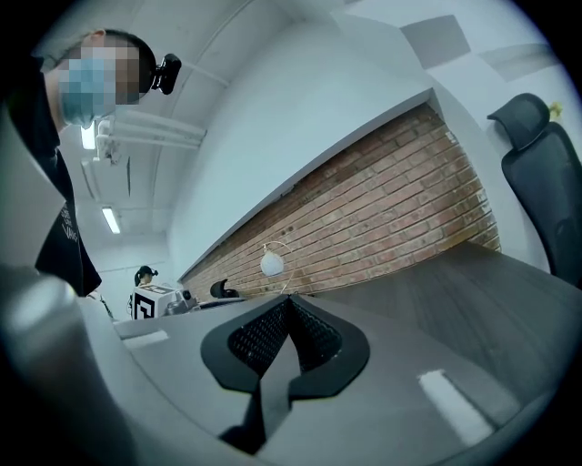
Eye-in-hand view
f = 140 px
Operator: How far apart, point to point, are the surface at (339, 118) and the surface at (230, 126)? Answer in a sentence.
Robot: That's roughly 1.047m.
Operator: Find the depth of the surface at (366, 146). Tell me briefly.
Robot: Somewhere near 0.594m.
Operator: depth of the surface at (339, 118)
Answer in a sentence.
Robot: The camera is 0.529m from the surface at (339, 118).
